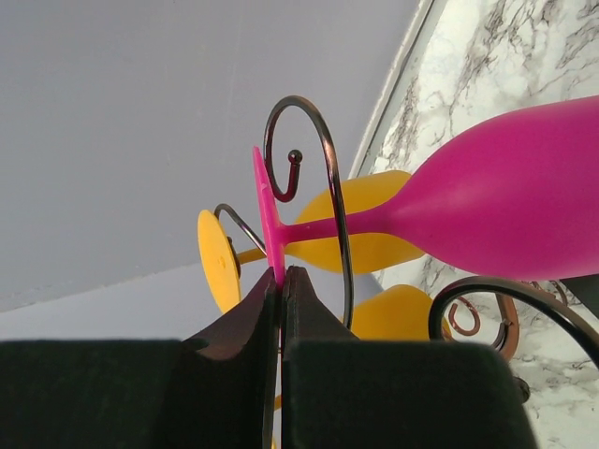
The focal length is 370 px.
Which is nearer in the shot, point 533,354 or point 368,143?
point 533,354

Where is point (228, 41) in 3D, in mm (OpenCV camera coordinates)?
(-82, -208, 404)

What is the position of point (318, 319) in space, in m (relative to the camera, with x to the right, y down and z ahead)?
(0.004, 0.022, 0.090)

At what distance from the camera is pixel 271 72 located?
0.46m

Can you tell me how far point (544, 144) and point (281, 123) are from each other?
419mm

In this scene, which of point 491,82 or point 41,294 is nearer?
point 491,82

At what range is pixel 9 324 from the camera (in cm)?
49.5

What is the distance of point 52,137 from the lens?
1.269 ft

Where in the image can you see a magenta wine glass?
(524, 187)

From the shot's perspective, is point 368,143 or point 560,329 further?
point 368,143

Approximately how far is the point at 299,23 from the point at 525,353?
0.47 meters

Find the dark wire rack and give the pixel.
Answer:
[332, 178]

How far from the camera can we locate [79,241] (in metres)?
0.49

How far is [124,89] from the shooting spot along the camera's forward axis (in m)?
0.39

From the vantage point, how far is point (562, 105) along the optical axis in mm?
150

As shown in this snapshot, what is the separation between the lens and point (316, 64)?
0.48m

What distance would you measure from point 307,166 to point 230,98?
18.9 cm

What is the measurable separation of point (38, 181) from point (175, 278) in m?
0.26

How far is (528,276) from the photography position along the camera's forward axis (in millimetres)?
152
